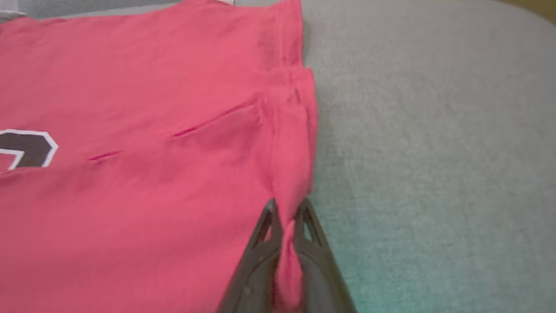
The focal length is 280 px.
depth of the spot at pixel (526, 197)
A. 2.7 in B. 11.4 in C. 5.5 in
C
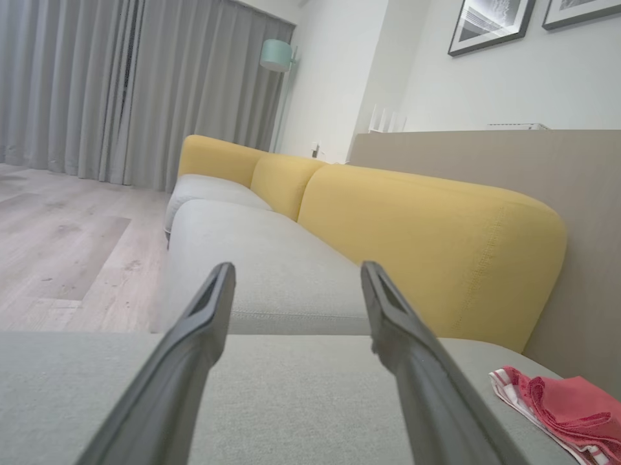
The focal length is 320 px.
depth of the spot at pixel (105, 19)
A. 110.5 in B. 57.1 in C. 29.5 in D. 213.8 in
A
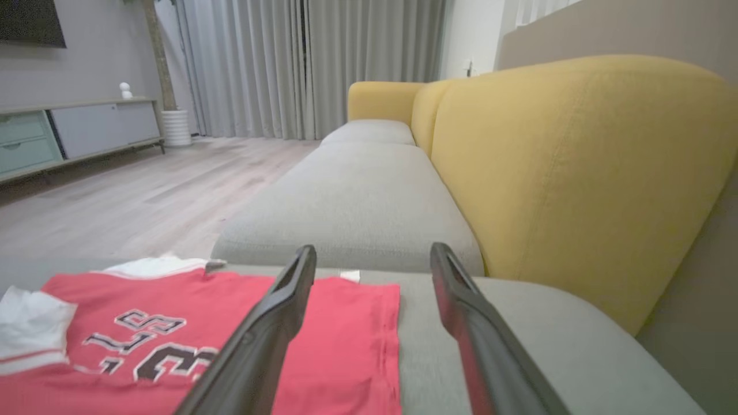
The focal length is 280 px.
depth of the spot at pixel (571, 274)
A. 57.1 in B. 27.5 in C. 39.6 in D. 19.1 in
D
